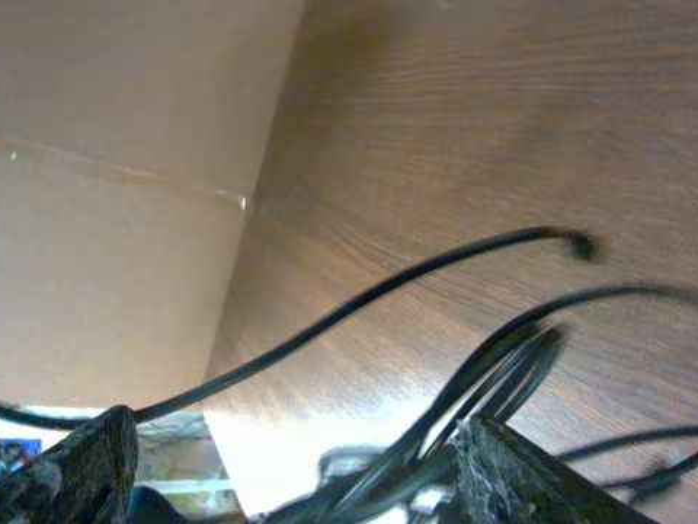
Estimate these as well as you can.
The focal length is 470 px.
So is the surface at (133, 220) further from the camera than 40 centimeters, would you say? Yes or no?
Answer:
yes
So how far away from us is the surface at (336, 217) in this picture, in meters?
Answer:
0.553
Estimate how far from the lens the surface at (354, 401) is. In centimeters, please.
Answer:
46.3
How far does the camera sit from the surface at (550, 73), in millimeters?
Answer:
345
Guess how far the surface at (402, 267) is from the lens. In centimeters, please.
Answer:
44.1
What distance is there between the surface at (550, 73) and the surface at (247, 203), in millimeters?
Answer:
560
